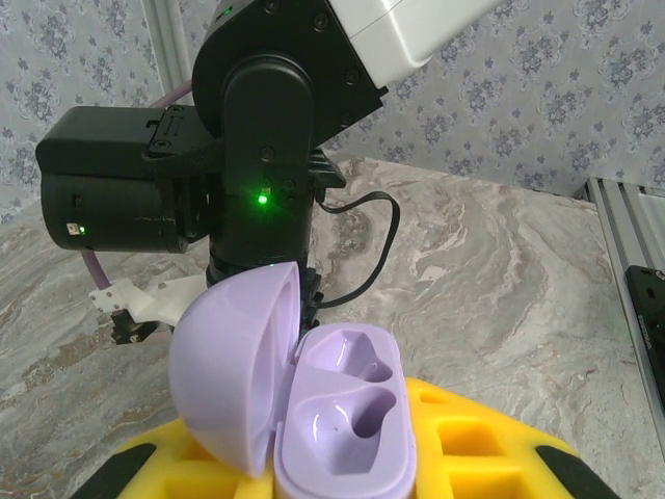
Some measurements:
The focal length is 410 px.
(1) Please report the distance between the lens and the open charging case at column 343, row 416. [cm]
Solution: approximately 6.7 cm
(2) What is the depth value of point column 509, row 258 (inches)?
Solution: approximately 18.8 in
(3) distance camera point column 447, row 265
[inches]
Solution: approximately 18.3 in
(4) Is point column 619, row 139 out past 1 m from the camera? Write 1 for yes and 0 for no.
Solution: 0
